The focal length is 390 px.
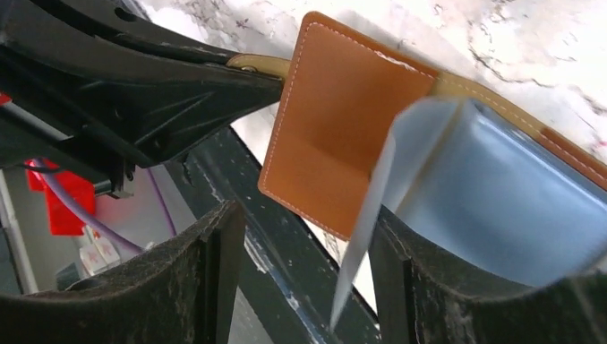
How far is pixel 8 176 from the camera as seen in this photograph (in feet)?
6.797

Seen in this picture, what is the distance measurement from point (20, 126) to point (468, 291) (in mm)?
167

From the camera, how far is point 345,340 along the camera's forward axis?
255 millimetres

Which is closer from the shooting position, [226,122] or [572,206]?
[572,206]

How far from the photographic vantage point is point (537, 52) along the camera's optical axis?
0.127 meters

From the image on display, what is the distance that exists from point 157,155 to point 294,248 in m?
0.114

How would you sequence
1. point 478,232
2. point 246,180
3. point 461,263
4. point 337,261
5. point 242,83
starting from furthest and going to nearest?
point 246,180
point 337,261
point 242,83
point 478,232
point 461,263

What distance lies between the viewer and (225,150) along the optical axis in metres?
0.314

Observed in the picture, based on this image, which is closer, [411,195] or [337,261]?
[411,195]

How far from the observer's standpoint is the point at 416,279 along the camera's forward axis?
0.074 meters

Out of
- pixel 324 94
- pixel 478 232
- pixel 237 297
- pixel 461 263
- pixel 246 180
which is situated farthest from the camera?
pixel 237 297

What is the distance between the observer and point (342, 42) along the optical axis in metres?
0.154

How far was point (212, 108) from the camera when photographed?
0.662 ft

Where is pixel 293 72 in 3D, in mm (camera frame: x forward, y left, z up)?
(170, 4, 44)

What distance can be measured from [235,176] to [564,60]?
238 mm

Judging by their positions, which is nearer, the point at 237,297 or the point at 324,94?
the point at 324,94

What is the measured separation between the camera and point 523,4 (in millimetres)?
126

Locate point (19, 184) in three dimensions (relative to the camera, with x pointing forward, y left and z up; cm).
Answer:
(207.4, 148.9, -6.2)

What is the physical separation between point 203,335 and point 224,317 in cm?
2.0

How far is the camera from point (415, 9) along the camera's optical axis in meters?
0.157

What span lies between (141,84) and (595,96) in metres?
0.169

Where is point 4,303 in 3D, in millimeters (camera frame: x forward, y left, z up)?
(42, 31, -14)

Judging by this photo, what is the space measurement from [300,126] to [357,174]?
3.4 cm
